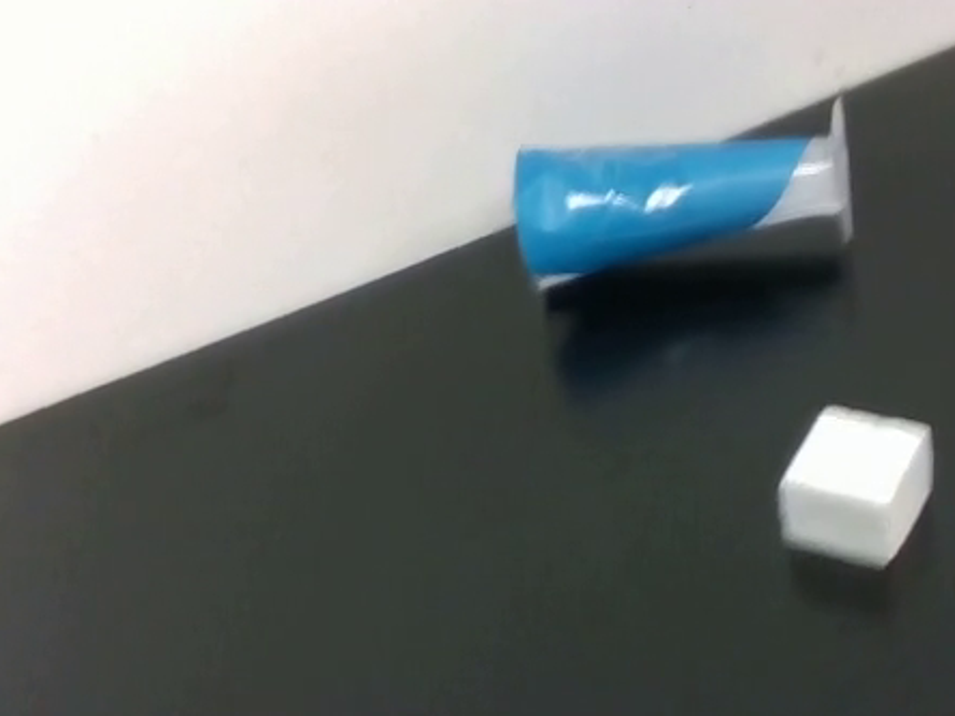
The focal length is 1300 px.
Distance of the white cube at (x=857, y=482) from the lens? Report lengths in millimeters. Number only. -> 404
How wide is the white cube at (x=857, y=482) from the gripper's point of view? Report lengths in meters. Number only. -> 0.047
